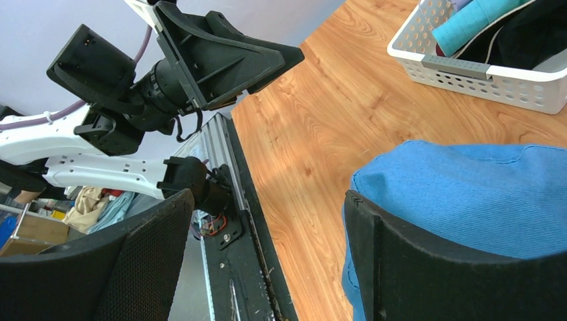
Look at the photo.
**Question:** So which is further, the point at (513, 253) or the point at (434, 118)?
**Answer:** the point at (434, 118)

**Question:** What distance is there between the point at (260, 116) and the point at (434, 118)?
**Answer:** 0.39 m

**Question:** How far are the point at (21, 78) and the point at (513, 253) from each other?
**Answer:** 0.82 m

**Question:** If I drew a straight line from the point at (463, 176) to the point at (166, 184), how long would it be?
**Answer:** 0.46 m

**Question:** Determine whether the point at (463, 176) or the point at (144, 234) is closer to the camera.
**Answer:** the point at (144, 234)

